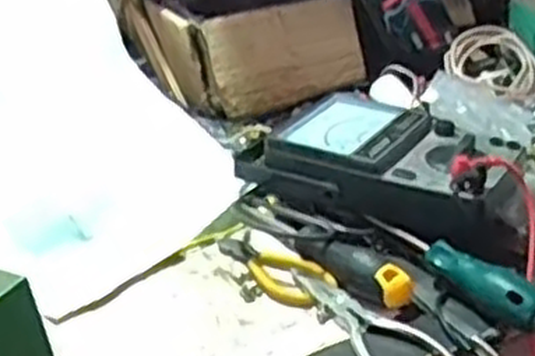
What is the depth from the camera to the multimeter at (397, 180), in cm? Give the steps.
Edge pixels: (235, 163), (525, 242)
Actual size across the line of sight ≈ 22.1 cm
Size in the image = √((525 - 235)² + (242 - 163)²) = 301 px
Focal length ≈ 890 px
Distance from the camera = focal length × actual size / size in the image = 890 × 22.1 / 301 = 65.3 cm
